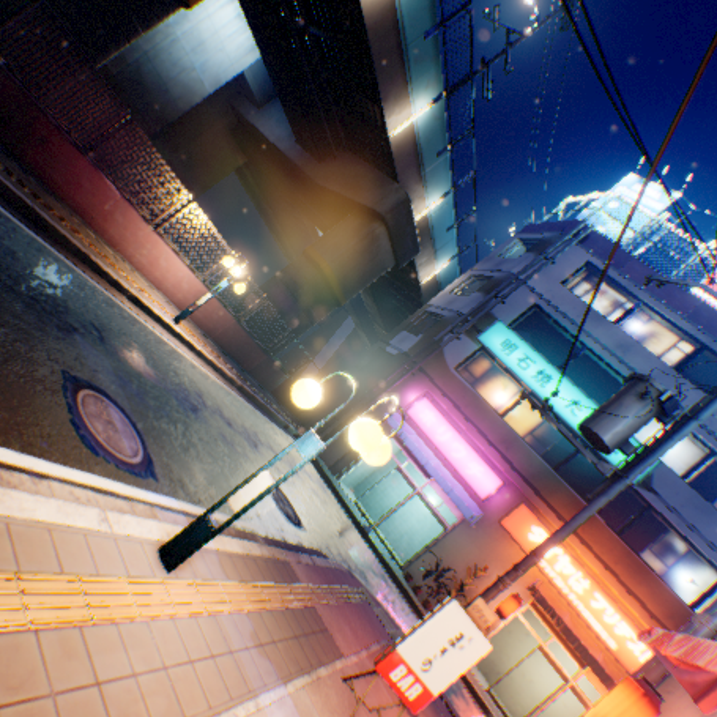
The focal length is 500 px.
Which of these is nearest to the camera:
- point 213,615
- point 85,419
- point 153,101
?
point 213,615

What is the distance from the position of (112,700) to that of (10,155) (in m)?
9.65

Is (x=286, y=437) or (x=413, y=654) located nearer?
(x=413, y=654)

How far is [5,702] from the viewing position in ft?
7.34

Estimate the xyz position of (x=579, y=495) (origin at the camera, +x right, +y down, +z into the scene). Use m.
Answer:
(7.88, 4.88, 19.21)

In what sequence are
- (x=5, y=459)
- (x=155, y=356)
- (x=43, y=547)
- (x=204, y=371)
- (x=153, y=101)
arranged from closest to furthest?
(x=43, y=547)
(x=5, y=459)
(x=155, y=356)
(x=204, y=371)
(x=153, y=101)

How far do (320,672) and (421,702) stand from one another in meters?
1.30

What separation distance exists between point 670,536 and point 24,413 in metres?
20.6

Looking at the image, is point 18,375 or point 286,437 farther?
point 286,437

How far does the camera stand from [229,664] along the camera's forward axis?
13.7 feet

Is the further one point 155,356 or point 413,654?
point 155,356

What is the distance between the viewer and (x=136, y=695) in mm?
3004

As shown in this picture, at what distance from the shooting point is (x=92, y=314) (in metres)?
7.67

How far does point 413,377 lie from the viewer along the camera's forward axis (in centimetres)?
2216

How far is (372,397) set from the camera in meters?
21.8

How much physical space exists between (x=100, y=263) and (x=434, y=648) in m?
8.53

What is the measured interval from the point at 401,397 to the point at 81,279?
604 inches

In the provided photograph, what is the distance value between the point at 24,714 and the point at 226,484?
582 centimetres

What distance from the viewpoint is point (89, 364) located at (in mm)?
6221

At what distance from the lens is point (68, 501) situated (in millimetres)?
3603

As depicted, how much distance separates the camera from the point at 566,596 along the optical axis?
59.3 feet

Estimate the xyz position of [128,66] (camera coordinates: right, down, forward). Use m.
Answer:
(-9.17, -11.62, 18.78)

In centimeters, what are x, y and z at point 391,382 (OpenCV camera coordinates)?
(137, 97, 2229)
